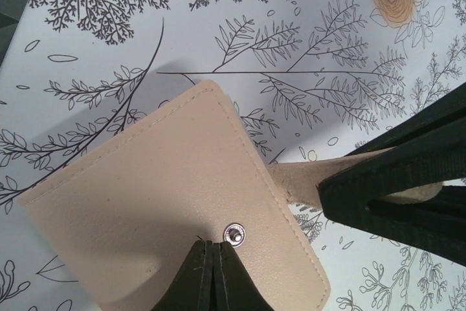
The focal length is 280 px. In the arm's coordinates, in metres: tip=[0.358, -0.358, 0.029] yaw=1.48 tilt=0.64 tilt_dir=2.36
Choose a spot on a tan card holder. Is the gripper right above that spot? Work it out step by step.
Tan card holder: at (173, 181)
Where the gripper would land: (191, 241)
Offset right in the image ≈ -0.013 m
Offset up in the image ≈ 0.026 m
Image right, in the arm's axes = (cos(yaw), sin(yaw)) = (cos(1.48), sin(1.48)) = (0.091, 0.996)
Image up, in the arm's axes = (-sin(yaw), cos(yaw)) = (-0.996, 0.091)
Move = offset right × image right + offset up × image up = -0.013 × (0.091, 0.996) + 0.026 × (-0.996, 0.091) = (-0.027, -0.011) m
Goal = tip + move = (0.358, -0.358) + (-0.027, -0.011) = (0.331, -0.369) m
Distance to move = √((-0.027)² + (-0.011)²) = 0.029 m
Lined up (within 0.02 m)? 0.029 ≥ 0.02, so no
